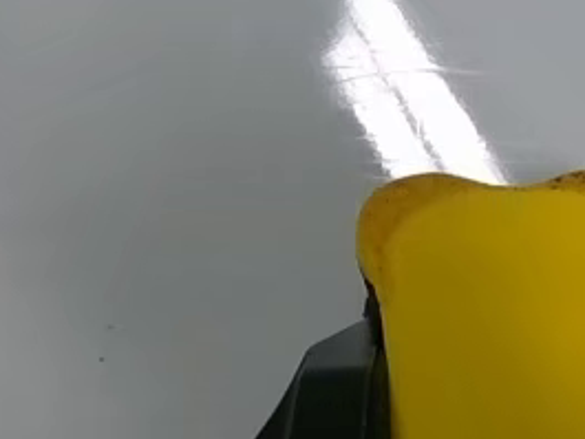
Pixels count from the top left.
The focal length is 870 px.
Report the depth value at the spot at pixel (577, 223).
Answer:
87 mm
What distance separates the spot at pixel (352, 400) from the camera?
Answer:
77 mm
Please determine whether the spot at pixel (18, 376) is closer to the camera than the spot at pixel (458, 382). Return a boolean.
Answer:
False
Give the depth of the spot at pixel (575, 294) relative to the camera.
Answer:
84 mm
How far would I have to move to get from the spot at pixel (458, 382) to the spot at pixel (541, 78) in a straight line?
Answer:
63 mm
